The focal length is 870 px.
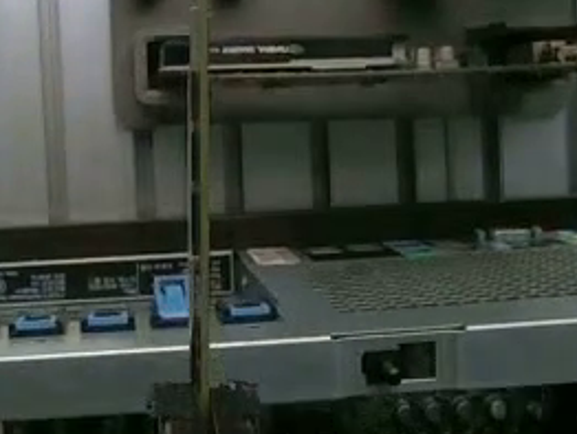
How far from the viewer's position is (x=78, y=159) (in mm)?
379

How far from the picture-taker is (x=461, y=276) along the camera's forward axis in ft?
1.020

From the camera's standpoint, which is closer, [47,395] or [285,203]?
[47,395]

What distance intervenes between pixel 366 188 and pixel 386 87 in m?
0.047

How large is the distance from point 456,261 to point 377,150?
0.274 feet

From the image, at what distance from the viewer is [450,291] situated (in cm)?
28.6

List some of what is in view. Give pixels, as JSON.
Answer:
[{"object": "ram", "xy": [199, 177]}]

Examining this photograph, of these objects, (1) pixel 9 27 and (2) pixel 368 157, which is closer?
(1) pixel 9 27

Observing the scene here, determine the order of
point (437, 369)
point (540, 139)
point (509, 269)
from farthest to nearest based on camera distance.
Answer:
point (540, 139) → point (509, 269) → point (437, 369)

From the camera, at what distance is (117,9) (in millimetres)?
371

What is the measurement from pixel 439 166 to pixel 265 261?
10.6 centimetres

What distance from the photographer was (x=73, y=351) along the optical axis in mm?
224

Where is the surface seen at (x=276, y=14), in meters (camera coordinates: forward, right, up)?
(0.380, -0.006, 0.089)

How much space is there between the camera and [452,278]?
307 mm

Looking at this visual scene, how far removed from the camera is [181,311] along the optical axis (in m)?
0.255

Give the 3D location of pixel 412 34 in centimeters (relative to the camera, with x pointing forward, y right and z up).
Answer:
(39.4, 5.5, 8.2)

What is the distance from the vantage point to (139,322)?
0.254 meters

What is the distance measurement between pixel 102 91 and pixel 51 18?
4.0cm
